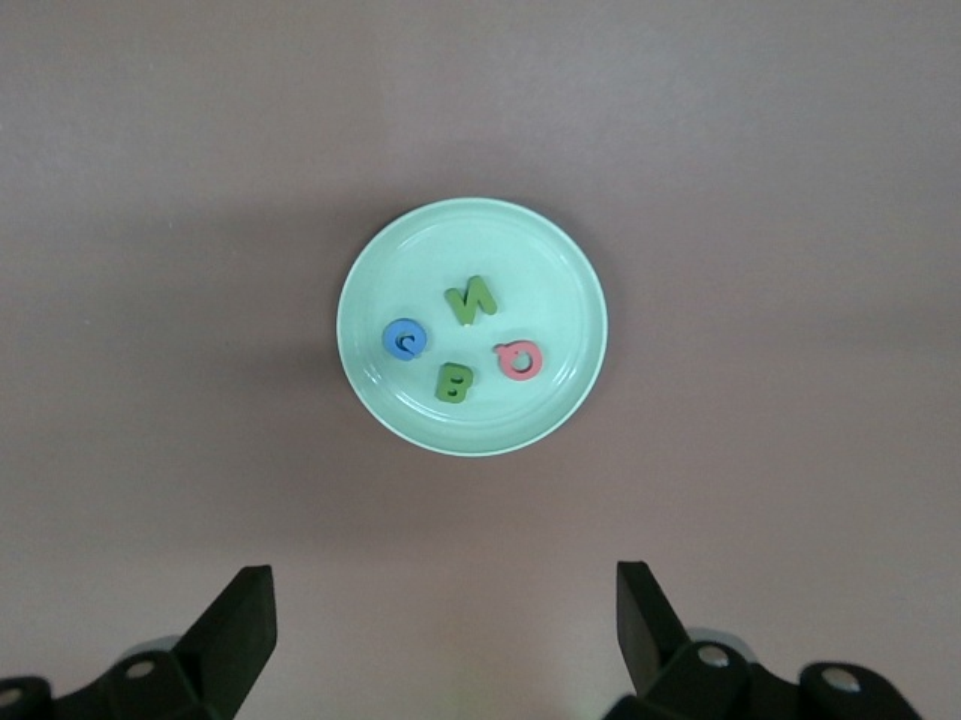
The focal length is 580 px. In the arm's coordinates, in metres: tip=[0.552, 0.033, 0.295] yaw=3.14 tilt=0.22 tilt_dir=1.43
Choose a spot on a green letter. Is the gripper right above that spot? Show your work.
Green letter: at (478, 296)
Where the gripper would land: (476, 314)
Gap right in the image ≈ 0.001 m
Gap up in the image ≈ 0.014 m
Image right, in the arm's axes = (cos(yaw), sin(yaw)) = (cos(3.14), sin(3.14)) = (-1.000, 0.002)
Image up, in the arm's axes = (-sin(yaw), cos(yaw)) = (-0.002, -1.000)
Move = gap right × image right + gap up × image up = 0.001 × (-1.000, 0.002) + 0.014 × (-0.002, -1.000) = (-0.001, -0.014) m
New position = tip + move = (0.552, 0.033) + (-0.001, -0.014) = (0.551, 0.019) m
Distance to move = √((-0.001)² + (-0.014)²) = 0.014 m
Lined up (within 0.02 m)? 0.014 < 0.02, so yes
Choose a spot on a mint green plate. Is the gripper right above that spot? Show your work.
Mint green plate: at (538, 276)
Where the gripper would land: (476, 314)
Gap right in the image ≈ 0.046 m
Gap up in the image ≈ 0.028 m
Image right, in the arm's axes = (cos(yaw), sin(yaw)) = (cos(3.14), sin(3.14)) = (-1.000, 0.002)
Image up, in the arm's axes = (-sin(yaw), cos(yaw)) = (-0.002, -1.000)
Move = gap right × image right + gap up × image up = 0.046 × (-1.000, 0.002) + 0.028 × (-0.002, -1.000) = (-0.046, -0.028) m
New position = tip + move = (0.552, 0.033) + (-0.046, -0.028) = (0.506, 0.005) m
Distance to move = √((-0.046)² + (-0.028)²) = 0.054 m
Lined up (within 0.02 m)? 0.054 ≥ 0.02, so no
